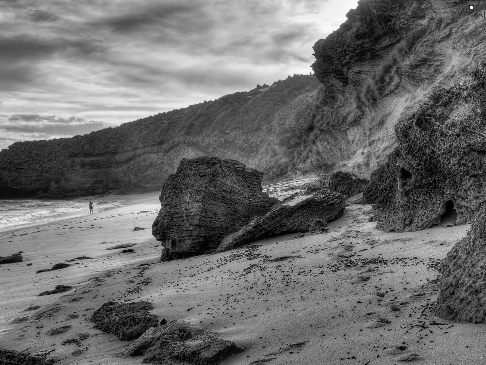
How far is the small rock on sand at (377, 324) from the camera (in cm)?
341.4
